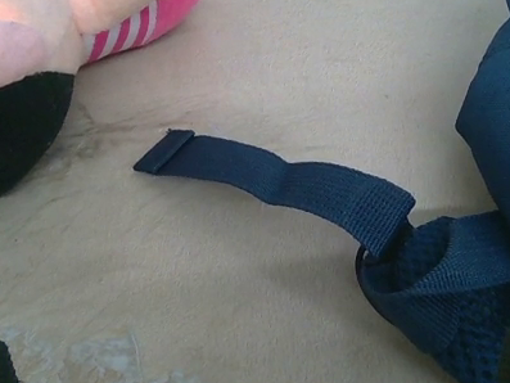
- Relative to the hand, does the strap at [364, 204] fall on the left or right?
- Right!
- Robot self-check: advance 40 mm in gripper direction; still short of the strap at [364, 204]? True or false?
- True.
